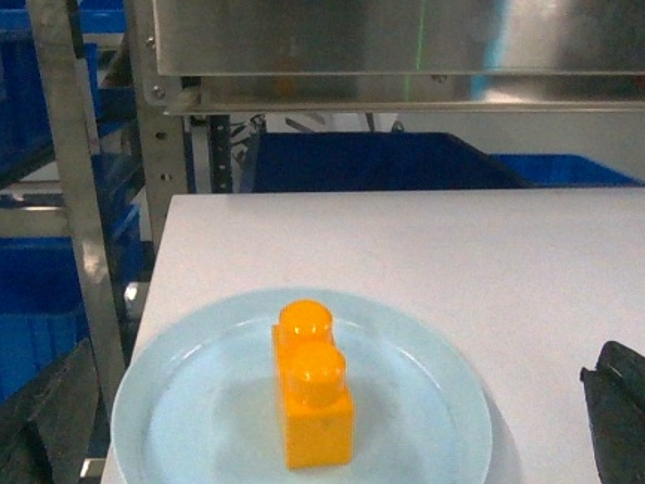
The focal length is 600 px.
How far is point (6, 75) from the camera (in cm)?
70.9
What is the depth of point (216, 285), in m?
0.41
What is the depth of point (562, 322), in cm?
38.0
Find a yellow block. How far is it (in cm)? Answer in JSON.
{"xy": [312, 389], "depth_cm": 25.4}
